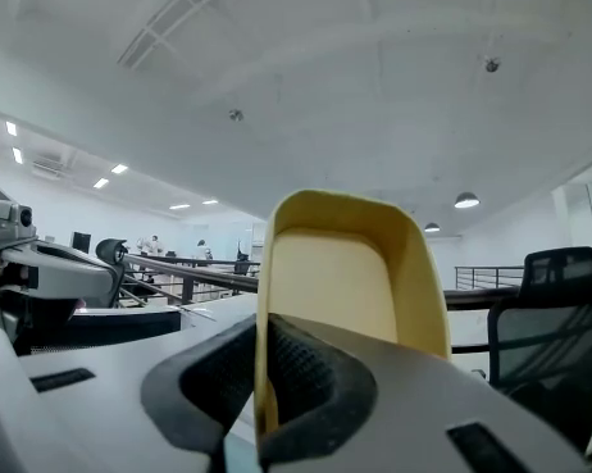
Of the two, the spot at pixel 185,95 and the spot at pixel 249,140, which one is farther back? the spot at pixel 249,140
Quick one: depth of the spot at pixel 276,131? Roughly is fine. 3.1 metres
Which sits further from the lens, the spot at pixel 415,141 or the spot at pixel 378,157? the spot at pixel 378,157
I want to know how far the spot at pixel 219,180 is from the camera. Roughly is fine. 3.0 metres
